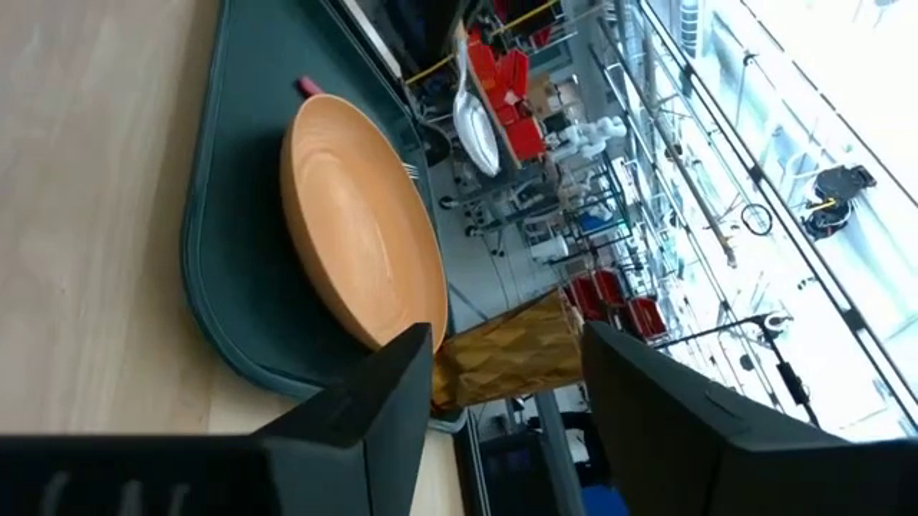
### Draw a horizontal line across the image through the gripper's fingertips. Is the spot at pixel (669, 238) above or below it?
Above

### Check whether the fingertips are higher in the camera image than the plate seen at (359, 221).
No

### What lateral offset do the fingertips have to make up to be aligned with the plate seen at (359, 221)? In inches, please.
Left by 4.3 inches

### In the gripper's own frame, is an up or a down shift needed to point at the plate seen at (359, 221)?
Down

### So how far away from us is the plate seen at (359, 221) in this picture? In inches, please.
17.3 inches

